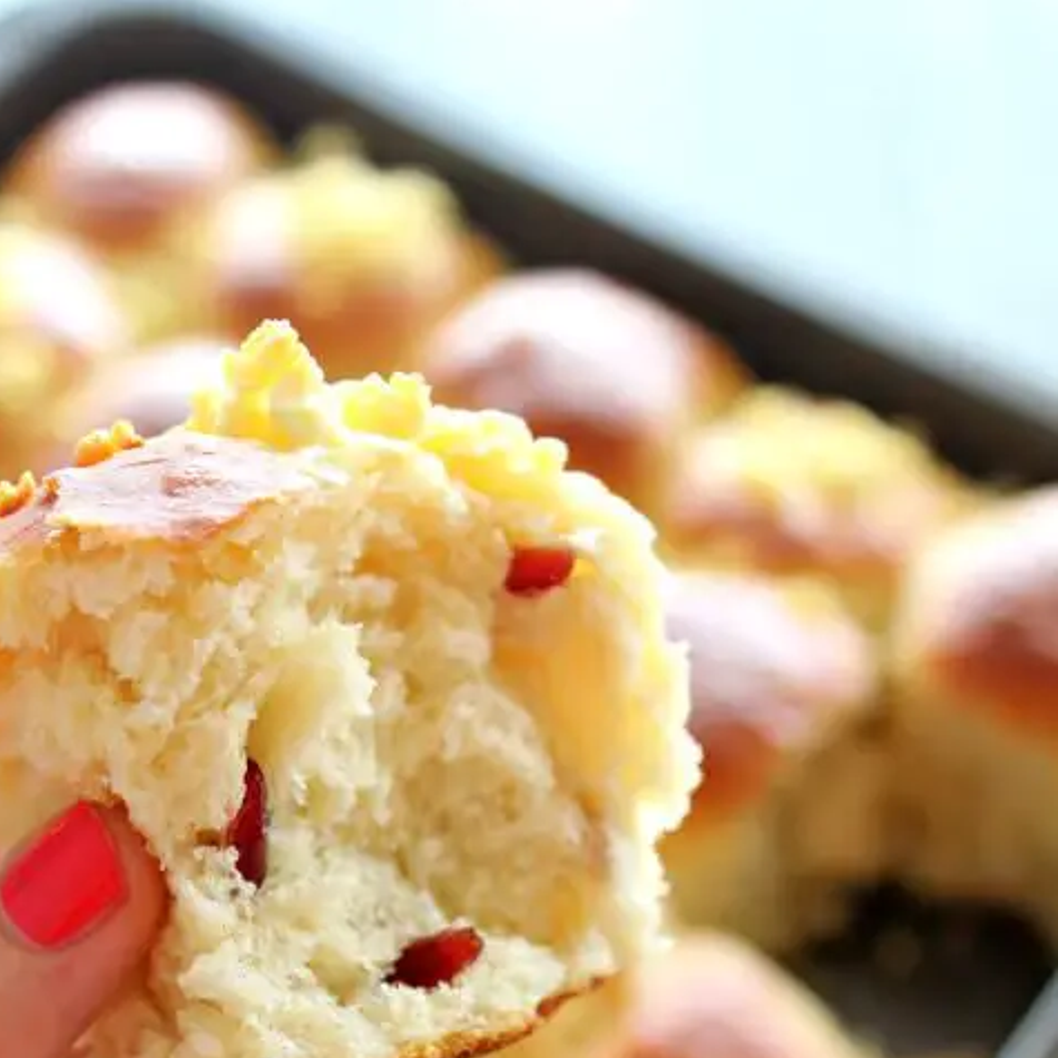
From this photo, how wide is the red nail polish, in centimeters? Return JSON. Answer: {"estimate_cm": 1.1}
